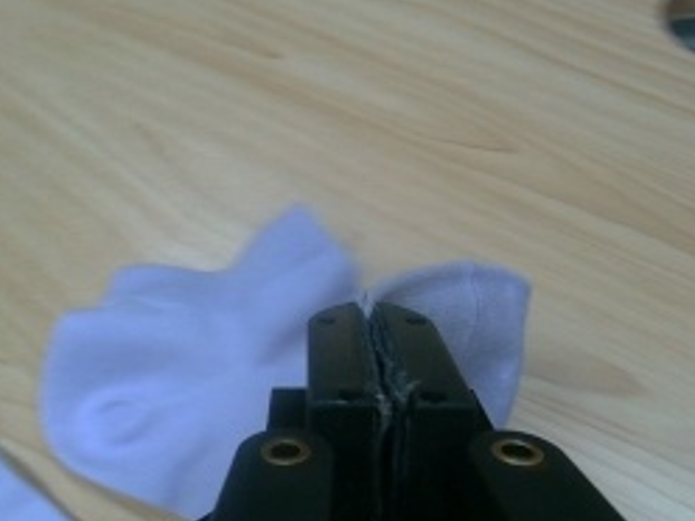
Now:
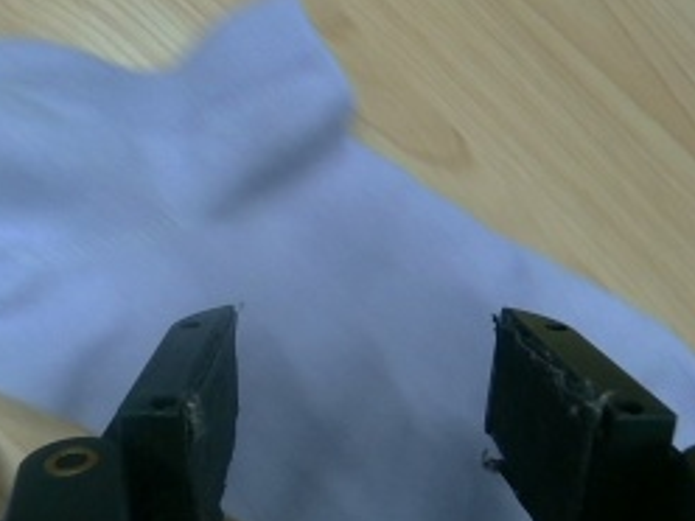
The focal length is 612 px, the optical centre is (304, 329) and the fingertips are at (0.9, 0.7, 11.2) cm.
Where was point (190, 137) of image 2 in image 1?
[241, 310]
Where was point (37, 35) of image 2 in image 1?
[147, 261]
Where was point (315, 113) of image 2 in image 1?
[326, 283]
